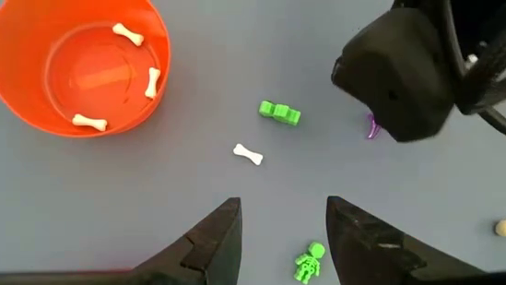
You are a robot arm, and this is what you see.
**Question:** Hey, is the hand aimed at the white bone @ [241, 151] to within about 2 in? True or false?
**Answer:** true

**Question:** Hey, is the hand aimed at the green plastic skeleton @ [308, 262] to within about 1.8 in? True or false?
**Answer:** false

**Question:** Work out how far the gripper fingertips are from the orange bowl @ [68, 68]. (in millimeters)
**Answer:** Around 229 mm, I'd say.

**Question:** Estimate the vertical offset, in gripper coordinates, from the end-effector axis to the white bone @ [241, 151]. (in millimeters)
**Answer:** The gripper's vertical error to the white bone @ [241, 151], expressed in its own frame, is 24 mm down.

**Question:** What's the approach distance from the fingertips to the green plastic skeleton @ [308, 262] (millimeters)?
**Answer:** The green plastic skeleton @ [308, 262] is 106 mm ahead.

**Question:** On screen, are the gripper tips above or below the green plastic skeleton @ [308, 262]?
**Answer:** The gripper tips appear above the green plastic skeleton @ [308, 262] in the frame.

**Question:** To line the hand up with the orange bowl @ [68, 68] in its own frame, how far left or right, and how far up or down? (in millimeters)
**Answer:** The alignment correction needed for the orange bowl @ [68, 68] in the tool frame is 161 mm left and 43 mm up.

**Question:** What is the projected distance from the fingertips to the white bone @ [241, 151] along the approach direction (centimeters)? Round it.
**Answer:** About 15 cm, forward only.

